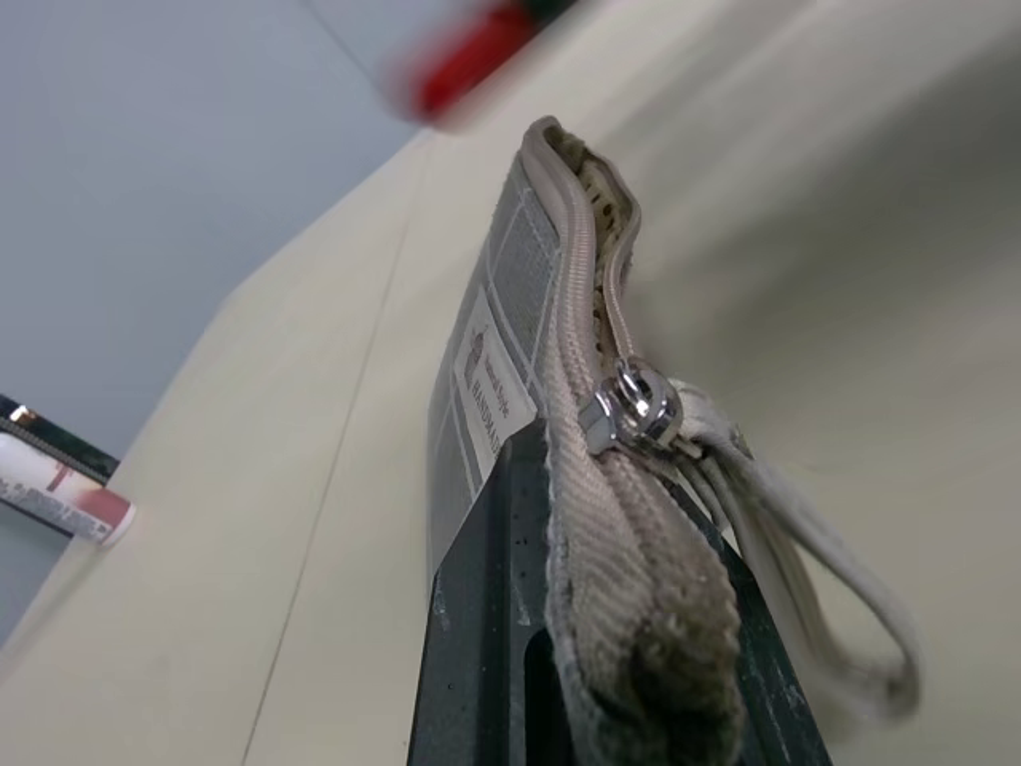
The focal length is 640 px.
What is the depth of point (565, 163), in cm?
13.6
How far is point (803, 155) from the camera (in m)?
0.21
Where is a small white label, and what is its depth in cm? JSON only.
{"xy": [495, 394], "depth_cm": 13.5}
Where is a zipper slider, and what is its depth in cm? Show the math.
Pixel: (632, 415)
Endpoints: (585, 402), (682, 412)
Size in the image = sqrt((682 - 585)^2 + (412 - 402)^2) = 98 px
Real size ≈ 1.1 cm
Distance = focal length * real size / size in the image = 640 * 1.1 / 98 = 7.2 cm
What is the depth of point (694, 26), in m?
0.36
